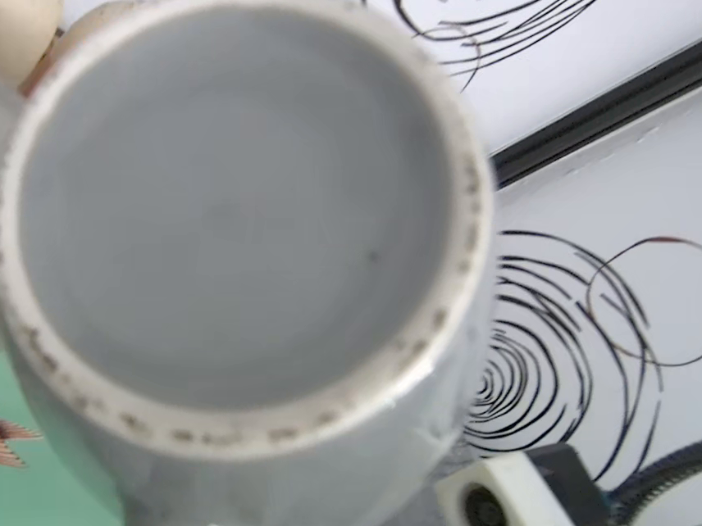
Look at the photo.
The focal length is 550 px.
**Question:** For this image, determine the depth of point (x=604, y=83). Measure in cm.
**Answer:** 69.0

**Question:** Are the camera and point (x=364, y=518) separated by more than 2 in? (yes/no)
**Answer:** Yes

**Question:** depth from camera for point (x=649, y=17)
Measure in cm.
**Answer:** 61.9

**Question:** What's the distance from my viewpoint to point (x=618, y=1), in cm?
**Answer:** 58.2

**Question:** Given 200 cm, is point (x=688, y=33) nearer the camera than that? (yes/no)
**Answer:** Yes

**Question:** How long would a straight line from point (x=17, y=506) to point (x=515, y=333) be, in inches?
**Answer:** 24.8

